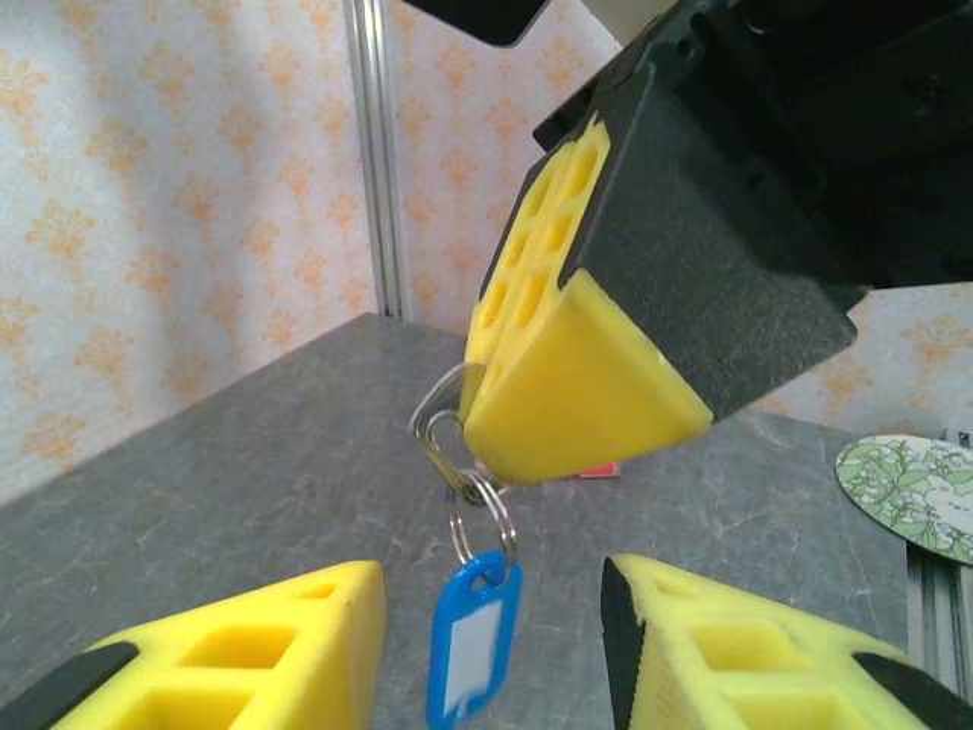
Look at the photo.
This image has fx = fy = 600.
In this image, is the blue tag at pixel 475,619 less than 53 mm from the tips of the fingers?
yes
